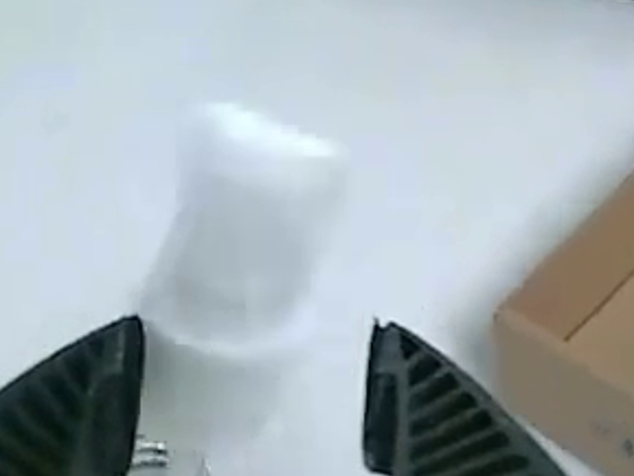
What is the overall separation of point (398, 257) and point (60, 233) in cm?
15.7

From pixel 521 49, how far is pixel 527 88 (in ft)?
0.091

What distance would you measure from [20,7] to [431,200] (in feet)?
1.008

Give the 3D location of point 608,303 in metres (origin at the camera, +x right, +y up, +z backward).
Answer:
(0.105, -0.024, -0.371)

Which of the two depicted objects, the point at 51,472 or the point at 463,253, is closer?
the point at 51,472

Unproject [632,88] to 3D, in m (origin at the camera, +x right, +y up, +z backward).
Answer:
(0.136, 0.065, -0.440)

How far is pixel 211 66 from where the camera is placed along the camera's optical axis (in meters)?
0.510

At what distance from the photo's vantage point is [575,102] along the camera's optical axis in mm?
442

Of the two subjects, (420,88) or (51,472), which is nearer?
(51,472)

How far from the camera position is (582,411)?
0.316m

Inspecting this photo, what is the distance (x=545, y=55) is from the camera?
0.466 m

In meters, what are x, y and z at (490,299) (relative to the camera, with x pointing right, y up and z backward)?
(0.065, -0.023, -0.380)

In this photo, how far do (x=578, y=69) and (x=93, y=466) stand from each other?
384 millimetres

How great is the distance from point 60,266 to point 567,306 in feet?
0.706

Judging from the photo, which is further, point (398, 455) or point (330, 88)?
point (330, 88)

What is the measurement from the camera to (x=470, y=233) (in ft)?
1.321

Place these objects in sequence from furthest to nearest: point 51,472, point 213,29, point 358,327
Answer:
point 213,29, point 358,327, point 51,472

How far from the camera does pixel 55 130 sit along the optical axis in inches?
19.58

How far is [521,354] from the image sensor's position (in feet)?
1.055

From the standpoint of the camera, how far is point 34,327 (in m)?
0.410

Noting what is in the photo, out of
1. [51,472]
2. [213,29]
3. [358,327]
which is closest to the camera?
[51,472]

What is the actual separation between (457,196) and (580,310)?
8.0cm

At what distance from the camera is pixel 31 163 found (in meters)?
0.482
